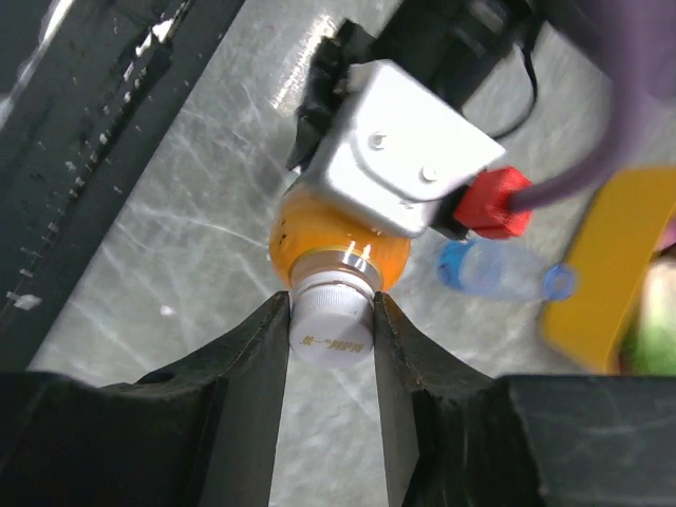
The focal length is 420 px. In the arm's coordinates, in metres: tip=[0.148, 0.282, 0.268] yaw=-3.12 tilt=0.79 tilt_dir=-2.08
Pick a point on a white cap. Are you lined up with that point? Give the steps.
White cap: pixel (332, 308)
Spot straight below the gripper: (331, 302)
Error right in the image: about -0.007 m
Error up in the image: about 0.004 m
Image right, in the arm's axes = (cos(yaw), sin(yaw)) = (cos(-3.12), sin(-3.12)) = (-1.000, -0.022)
Image up, in the arm's axes = (-sin(yaw), cos(yaw)) = (0.022, -1.000)
Move = error right * image right + error up * image up = -0.007 * (-1.000, -0.022) + 0.004 * (0.022, -1.000) = (0.007, -0.004) m
New position = tip + move = (0.148, 0.282) + (0.007, -0.004) = (0.155, 0.278) m
Distance to move = sqrt(0.007^2 + (-0.004)^2) = 0.008 m
Lined up (within 0.02 m)? 0.008 < 0.02, so yes
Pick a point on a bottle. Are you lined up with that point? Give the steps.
Bottle: pixel (491, 269)
Spot straight below the gripper: (331, 302)
Error right in the image: about 0.249 m
Error up in the image: about -0.057 m, after correcting for the viewing angle (in raw pixels, the point is above the landing spot)
Image right, in the arm's axes = (cos(yaw), sin(yaw)) = (cos(-3.12), sin(-3.12)) = (-1.000, -0.022)
Image up, in the arm's axes = (-sin(yaw), cos(yaw)) = (0.022, -1.000)
Move = error right * image right + error up * image up = 0.249 * (-1.000, -0.022) + (-0.057) * (0.022, -1.000) = (-0.250, 0.052) m
New position = tip + move = (0.148, 0.282) + (-0.250, 0.052) = (-0.102, 0.334) m
Distance to move = sqrt((-0.250)^2 + 0.052^2) = 0.255 m
Lined up (within 0.02 m)? 0.255 >= 0.02, so no
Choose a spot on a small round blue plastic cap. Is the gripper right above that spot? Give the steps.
Small round blue plastic cap: pixel (560, 280)
Spot straight below the gripper: (331, 302)
Error right in the image: about 0.270 m
Error up in the image: about -0.055 m, after correcting for the viewing angle (in raw pixels, the point is above the landing spot)
Image right, in the arm's axes = (cos(yaw), sin(yaw)) = (cos(-3.12), sin(-3.12)) = (-1.000, -0.022)
Image up, in the arm's axes = (-sin(yaw), cos(yaw)) = (0.022, -1.000)
Move = error right * image right + error up * image up = 0.270 * (-1.000, -0.022) + (-0.055) * (0.022, -1.000) = (-0.271, 0.049) m
New position = tip + move = (0.148, 0.282) + (-0.271, 0.049) = (-0.123, 0.331) m
Distance to move = sqrt((-0.271)^2 + 0.049^2) = 0.275 m
Lined up (within 0.02 m)? 0.275 >= 0.02, so no
